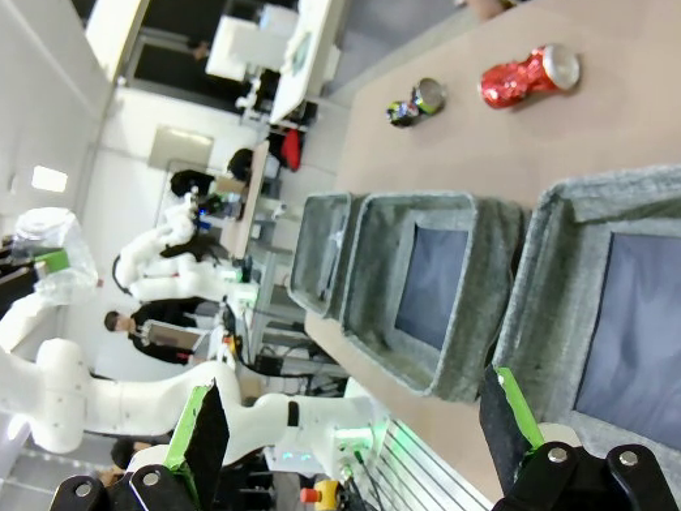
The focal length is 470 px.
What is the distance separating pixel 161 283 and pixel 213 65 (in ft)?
11.983

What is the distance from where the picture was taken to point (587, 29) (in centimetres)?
43.3

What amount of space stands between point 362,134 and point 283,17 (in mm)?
5067

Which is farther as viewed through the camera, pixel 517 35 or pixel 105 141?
pixel 105 141

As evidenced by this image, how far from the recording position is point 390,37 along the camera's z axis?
3.537 metres

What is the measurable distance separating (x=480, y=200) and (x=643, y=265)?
0.177m

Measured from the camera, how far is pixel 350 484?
96.8 centimetres

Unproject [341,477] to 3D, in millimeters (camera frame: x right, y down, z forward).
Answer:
(2, 490, 980)

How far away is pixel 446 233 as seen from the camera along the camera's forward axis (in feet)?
2.072

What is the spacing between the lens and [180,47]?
559.4 cm

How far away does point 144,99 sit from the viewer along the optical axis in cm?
551.7

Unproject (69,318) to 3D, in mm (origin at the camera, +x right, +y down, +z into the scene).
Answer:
(-3247, 748, 5086)

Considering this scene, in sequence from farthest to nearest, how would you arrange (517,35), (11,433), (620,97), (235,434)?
(11,433), (235,434), (517,35), (620,97)

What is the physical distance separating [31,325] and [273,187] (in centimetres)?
328.4

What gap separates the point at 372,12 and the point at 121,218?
3.867m

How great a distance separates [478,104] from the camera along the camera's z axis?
625mm

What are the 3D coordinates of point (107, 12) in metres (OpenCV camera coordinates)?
(-2.748, -2.896, 4.698)

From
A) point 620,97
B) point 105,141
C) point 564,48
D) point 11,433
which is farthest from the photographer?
point 105,141

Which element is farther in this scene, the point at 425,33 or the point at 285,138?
the point at 285,138

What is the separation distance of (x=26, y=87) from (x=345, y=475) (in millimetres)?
3267

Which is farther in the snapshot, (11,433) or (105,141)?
(105,141)

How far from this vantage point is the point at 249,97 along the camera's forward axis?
563.2 centimetres

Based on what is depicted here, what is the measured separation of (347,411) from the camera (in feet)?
3.287
